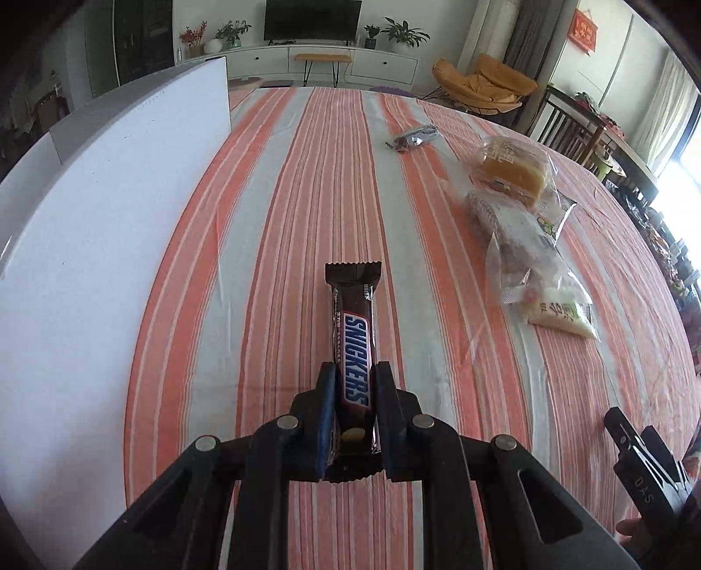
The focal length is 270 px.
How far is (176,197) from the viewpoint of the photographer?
158 millimetres

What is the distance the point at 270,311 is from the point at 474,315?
0.409 ft

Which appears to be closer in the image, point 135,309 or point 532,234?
point 135,309

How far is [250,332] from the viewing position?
13.6 cm

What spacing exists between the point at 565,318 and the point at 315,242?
0.624 ft

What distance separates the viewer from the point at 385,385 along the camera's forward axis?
3.63 inches

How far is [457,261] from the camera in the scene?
184mm

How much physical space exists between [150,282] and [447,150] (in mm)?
336

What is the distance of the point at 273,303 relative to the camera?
0.147 metres

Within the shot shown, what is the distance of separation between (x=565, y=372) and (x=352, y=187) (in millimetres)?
224

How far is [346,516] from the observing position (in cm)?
9.5

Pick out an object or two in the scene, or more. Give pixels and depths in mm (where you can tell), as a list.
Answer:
- tablecloth [285,245]: 169 mm
- white board [109,228]

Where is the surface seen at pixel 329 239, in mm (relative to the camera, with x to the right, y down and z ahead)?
(-17, -42, 177)

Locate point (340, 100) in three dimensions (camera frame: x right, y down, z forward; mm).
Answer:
(-22, -314, 336)

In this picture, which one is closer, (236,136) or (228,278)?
(228,278)

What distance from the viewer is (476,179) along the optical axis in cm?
25.5

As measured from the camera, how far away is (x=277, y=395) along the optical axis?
4.79 inches

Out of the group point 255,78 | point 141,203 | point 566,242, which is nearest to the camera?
point 141,203
